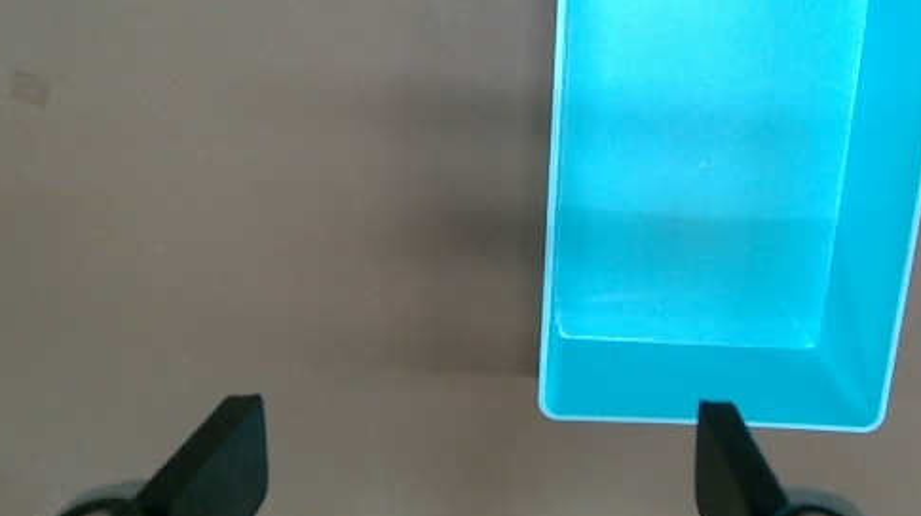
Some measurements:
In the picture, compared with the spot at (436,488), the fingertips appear higher.
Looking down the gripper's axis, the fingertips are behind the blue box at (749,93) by 40.2 cm.
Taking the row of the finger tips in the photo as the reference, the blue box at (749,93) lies above it.
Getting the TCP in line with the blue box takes 17.6 cm to the right and 5.8 cm up.
